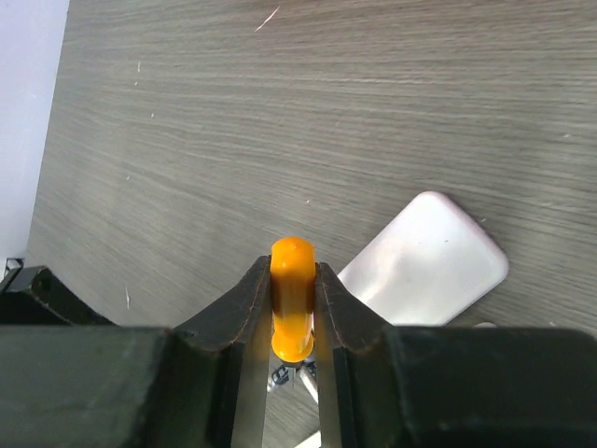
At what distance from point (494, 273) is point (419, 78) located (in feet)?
0.36

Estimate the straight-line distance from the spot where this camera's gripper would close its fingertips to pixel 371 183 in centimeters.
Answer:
8.7

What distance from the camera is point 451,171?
18.5cm

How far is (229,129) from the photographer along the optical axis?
11.41 inches

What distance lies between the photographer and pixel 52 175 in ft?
1.68

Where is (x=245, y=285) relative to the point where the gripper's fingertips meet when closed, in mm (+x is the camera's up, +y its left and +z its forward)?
(-1, 14, -39)

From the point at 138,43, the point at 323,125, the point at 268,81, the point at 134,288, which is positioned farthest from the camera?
the point at 138,43

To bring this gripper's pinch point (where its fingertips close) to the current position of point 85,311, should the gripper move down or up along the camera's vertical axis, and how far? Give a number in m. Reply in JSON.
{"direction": "down", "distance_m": 0.034}

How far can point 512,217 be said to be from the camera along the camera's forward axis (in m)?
0.17

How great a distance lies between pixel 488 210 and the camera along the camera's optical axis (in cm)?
17.4

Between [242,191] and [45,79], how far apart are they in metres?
0.49

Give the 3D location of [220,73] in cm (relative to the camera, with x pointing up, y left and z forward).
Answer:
(12.4, 6.5, 30.0)

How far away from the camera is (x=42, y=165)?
0.54 m

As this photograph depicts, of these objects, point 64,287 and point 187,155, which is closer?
point 64,287

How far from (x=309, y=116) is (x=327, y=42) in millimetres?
48

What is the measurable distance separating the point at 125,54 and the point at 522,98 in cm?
39.9

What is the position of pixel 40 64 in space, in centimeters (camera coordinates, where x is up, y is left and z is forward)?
(24.1, 39.3, 54.8)

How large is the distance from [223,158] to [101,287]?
233 millimetres

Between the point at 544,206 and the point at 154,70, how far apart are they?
0.36 meters

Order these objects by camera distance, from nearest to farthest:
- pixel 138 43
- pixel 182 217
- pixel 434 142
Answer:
pixel 434 142
pixel 182 217
pixel 138 43

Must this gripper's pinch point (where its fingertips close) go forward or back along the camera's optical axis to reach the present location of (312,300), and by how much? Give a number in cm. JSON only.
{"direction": "back", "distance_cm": 2.0}

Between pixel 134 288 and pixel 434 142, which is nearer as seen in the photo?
pixel 434 142

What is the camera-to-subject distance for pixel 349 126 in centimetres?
22.3

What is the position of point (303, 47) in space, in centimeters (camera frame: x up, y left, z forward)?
(12.1, -0.3, 24.8)

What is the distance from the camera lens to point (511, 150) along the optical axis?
0.17 meters

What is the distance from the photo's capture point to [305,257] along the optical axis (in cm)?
12.1
